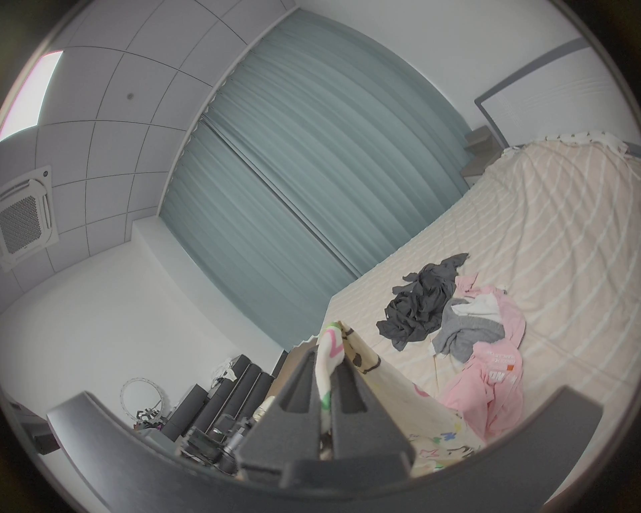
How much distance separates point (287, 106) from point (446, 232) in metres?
1.649

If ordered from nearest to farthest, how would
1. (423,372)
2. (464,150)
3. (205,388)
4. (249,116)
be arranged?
(423,372) < (464,150) < (249,116) < (205,388)

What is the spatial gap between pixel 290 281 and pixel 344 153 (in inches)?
54.60

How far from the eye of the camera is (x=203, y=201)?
1785 millimetres

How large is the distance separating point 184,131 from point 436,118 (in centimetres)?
266.9

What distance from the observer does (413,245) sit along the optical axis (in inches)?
43.46

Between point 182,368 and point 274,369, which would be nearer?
point 182,368

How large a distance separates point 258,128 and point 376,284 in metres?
1.741

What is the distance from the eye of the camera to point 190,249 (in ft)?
6.872

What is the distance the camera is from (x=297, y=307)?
2.015 meters

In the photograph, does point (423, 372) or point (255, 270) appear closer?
point (423, 372)

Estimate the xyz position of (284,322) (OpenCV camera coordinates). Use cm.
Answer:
(-47.2, 85.9, 215.1)

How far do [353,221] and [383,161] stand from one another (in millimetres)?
582

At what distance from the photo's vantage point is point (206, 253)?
2042 mm

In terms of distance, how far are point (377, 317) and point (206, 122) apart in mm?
2518

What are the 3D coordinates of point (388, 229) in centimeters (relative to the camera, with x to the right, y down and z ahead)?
(60.6, -24.4, 145.9)

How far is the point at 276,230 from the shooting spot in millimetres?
1698

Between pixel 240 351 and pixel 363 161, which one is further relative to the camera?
pixel 240 351

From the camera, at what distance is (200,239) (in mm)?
1990

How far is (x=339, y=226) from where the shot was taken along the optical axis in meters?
1.551

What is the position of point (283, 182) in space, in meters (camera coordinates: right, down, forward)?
(-0.345, -0.694, 1.513)

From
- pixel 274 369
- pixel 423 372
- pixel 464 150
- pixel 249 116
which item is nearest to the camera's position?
pixel 423 372

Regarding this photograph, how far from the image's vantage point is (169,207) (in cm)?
196.0
